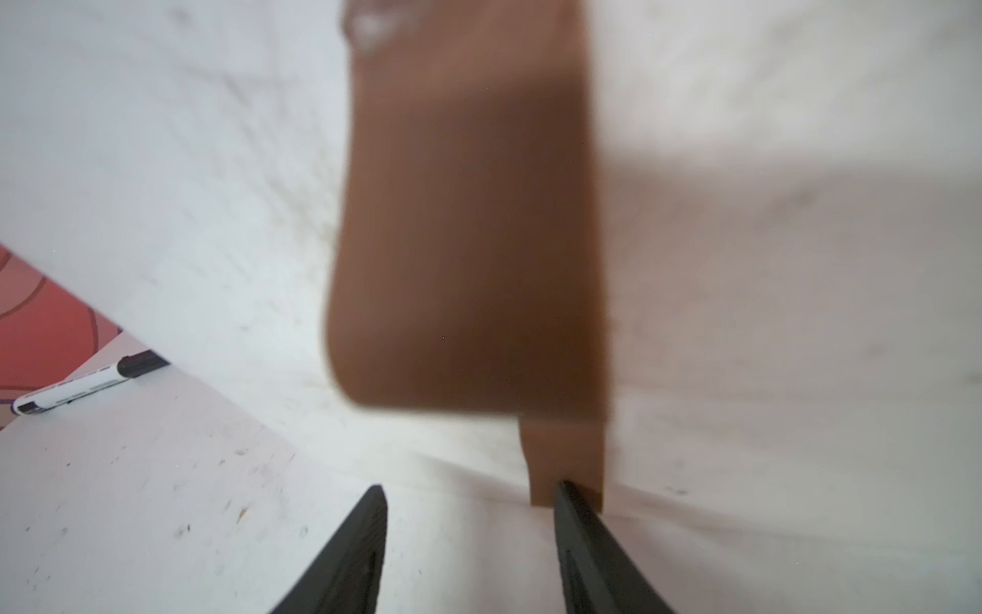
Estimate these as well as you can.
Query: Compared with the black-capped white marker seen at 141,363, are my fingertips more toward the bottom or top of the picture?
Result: bottom
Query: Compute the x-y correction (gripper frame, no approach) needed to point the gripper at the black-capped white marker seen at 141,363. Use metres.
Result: 0.264 meters to the left, 0.071 meters down
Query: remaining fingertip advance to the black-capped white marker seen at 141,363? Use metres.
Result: 0.159 meters
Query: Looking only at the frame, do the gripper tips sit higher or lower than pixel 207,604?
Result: higher
